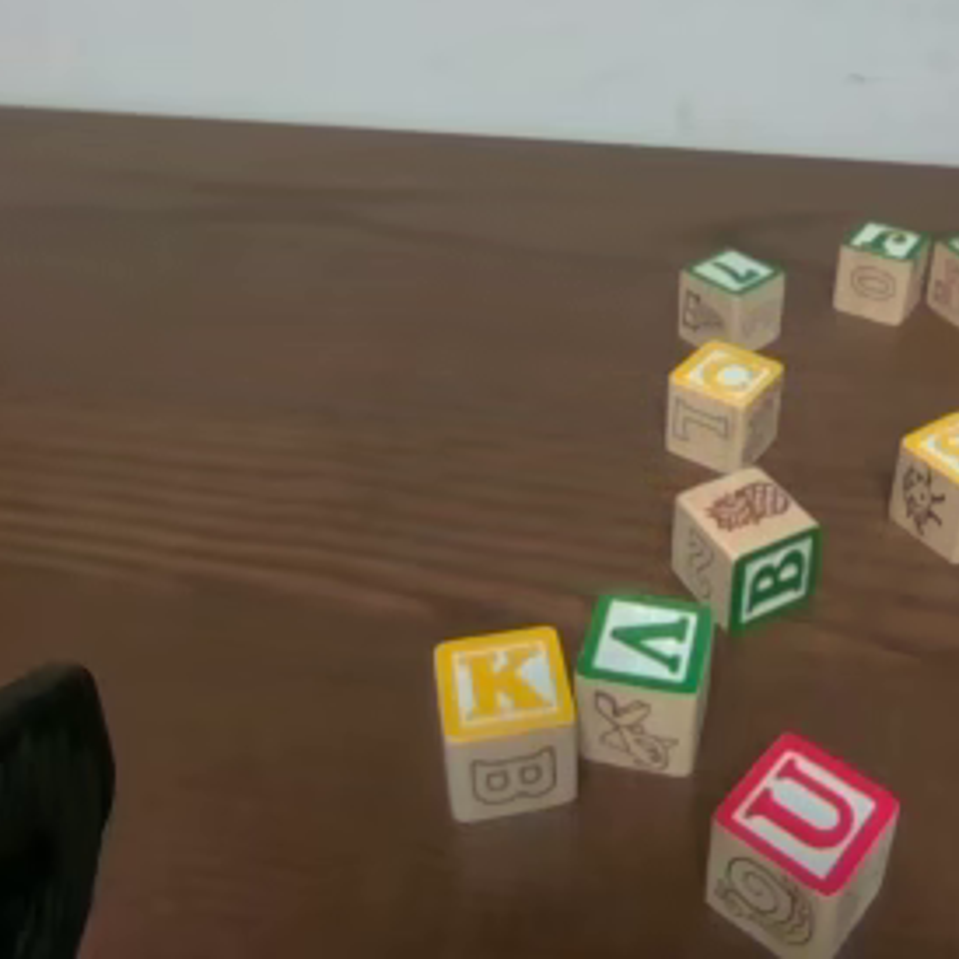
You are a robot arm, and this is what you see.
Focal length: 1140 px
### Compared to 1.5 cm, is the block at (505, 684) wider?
yes

